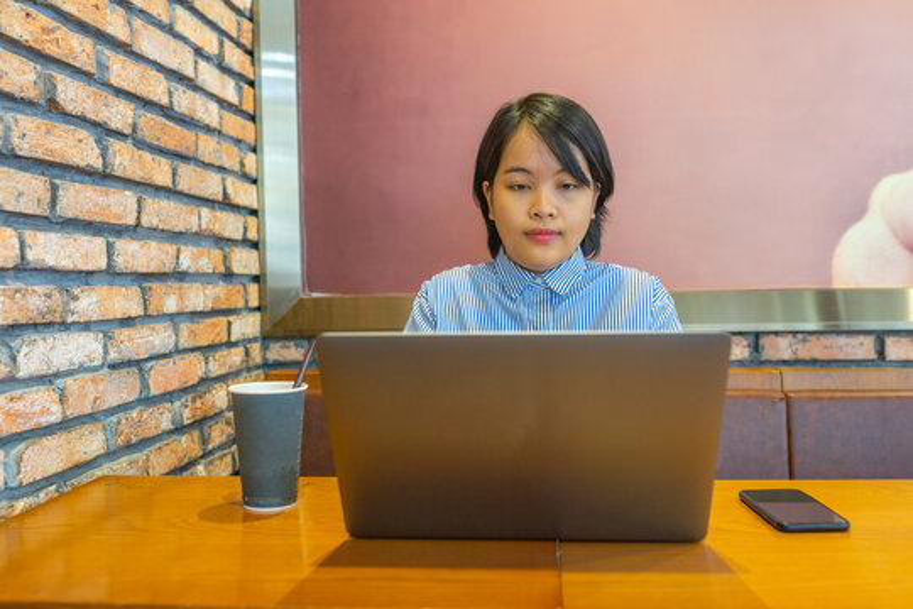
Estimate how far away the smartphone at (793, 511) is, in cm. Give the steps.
Edge pixels: (739, 493), (849, 526)
Actual span parallel to the image plane: about 14.6 cm
Span in pixels = sqrt((849 - 739)^2 + (526 - 493)^2) = 115 px
Focal length: about 720 px
Depth = focal length * actual span / span in pixels = 720 * 14.6 / 115 = 91.4 cm
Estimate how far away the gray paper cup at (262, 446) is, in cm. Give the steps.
Edge pixels: (267, 381), (267, 512)
Actual span parallel to the image plane: about 17.3 cm
Span in pixels = 512 - 381 = 131 px
Depth = focal length * actual span / span in pixels = 720 * 17.3 / 131 = 95.1 cm
